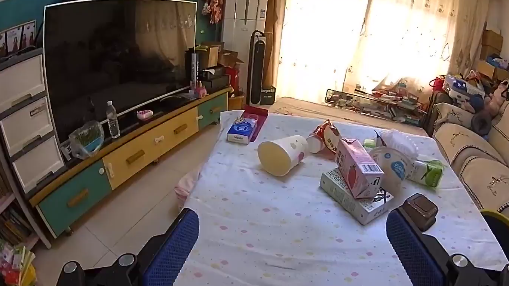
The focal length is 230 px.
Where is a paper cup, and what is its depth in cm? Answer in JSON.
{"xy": [282, 154], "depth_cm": 40.7}
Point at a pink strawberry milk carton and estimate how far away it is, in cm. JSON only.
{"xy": [362, 174], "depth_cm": 32.5}
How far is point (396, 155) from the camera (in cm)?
38.8
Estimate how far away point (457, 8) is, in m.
1.943
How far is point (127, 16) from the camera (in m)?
1.098
